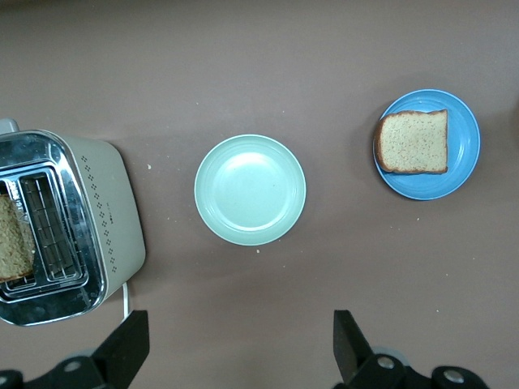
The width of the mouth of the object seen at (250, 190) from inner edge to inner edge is 18.5 cm.
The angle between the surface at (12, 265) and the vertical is 13 degrees.
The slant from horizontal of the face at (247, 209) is 2 degrees.
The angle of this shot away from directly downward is 5 degrees.
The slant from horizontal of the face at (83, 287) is 3 degrees.
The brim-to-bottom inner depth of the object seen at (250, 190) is 1.6 cm.
